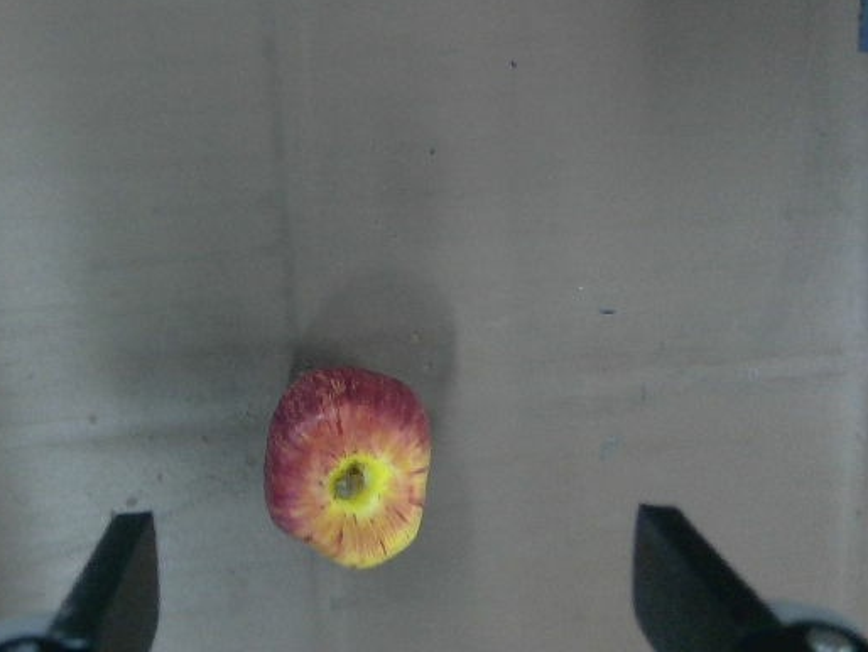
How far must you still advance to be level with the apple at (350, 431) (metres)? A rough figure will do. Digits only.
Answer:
0.11
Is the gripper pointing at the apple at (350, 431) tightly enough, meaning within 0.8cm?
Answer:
no
